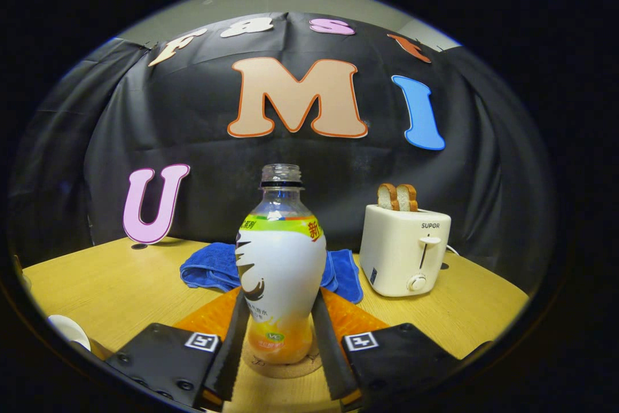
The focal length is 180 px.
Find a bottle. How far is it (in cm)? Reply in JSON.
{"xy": [280, 238], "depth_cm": 9.6}
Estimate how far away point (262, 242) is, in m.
0.096
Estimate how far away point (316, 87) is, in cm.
39.4
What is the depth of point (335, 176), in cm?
45.0
